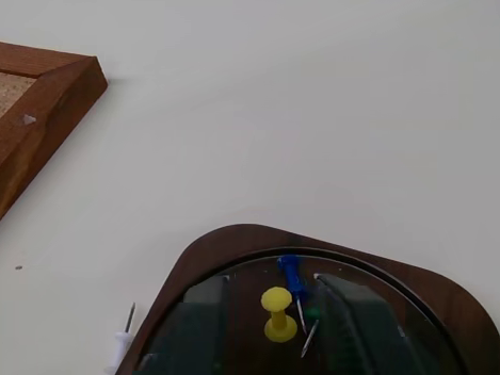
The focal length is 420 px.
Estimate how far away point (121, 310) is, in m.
0.14
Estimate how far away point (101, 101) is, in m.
0.20
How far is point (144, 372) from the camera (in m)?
0.07
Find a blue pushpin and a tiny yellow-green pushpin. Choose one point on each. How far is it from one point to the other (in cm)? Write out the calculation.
Blue pushpin: at (288, 262), depth ≈ 12.8 cm
Tiny yellow-green pushpin: at (280, 326), depth ≈ 11.5 cm
Difference across the image ≈ 1.7 cm
Depth difference = 12.8 − 11.5 = 1.3 cm
Distance = √(difference across the image² + depth difference²) = √(1.7² + 1.3²) = 2.1 cm
